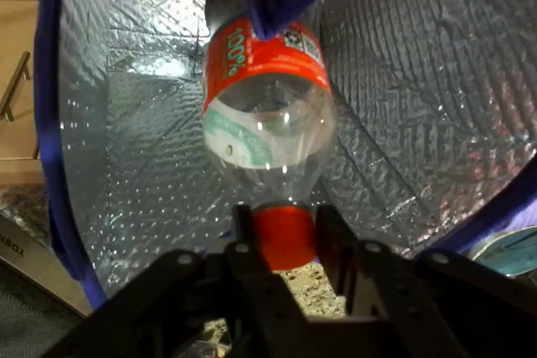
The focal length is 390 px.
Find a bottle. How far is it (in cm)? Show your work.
Position in the image: (269, 114)
Endpoints: (268, 201), (270, 39)
Apparent size = √((270 - 268)² + (201 - 39)²) = 162 px
True size ≈ 6.9 cm
Distance = focal length · true size / apparent size = 390 · 6.9 / 162 = 16.6 cm
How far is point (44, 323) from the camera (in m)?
0.367
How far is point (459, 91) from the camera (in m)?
0.266
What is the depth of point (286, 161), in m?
0.165
